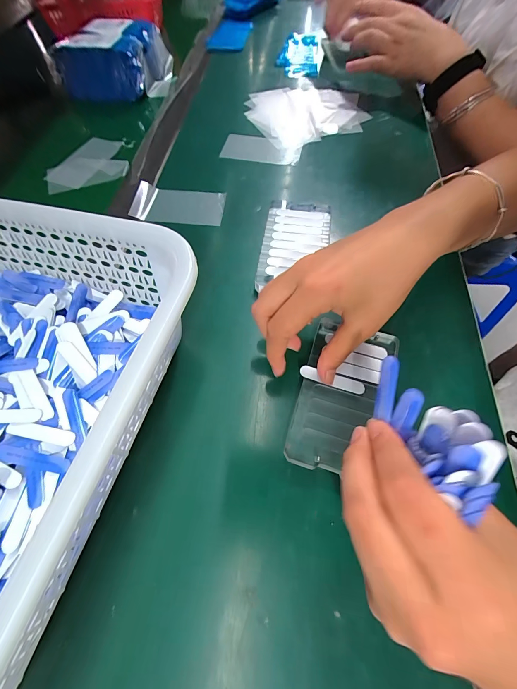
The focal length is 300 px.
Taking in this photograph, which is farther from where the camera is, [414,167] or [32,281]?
[414,167]

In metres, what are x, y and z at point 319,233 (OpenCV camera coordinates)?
(0.064, -0.116, 0.317)

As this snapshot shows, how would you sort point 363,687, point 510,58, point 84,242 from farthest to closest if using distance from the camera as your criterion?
point 510,58
point 84,242
point 363,687

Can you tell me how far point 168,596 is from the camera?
188 millimetres

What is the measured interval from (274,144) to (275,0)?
0.503m

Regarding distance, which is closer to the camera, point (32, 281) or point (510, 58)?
point (32, 281)

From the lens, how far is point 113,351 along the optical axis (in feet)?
0.773

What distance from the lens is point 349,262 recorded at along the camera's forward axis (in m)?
0.189

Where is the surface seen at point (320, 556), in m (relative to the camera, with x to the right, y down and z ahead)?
(0.040, 0.137, 0.195)

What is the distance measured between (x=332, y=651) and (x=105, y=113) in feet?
2.278

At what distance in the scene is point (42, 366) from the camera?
23.5 centimetres

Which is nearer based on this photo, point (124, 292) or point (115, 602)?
point (115, 602)

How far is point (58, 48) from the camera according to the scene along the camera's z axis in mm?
431

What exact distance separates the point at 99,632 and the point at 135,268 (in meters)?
0.237

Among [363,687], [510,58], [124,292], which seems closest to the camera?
[363,687]

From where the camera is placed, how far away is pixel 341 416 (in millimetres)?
227

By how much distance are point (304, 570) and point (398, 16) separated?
638mm

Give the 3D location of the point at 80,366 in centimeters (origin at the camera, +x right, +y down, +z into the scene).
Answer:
(-13.5, 1.7, 23.0)

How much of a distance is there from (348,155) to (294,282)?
30.9 centimetres

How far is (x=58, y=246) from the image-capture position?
0.802 ft

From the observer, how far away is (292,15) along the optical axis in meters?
0.650

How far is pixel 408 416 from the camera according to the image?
144mm

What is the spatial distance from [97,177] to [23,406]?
1.009 feet
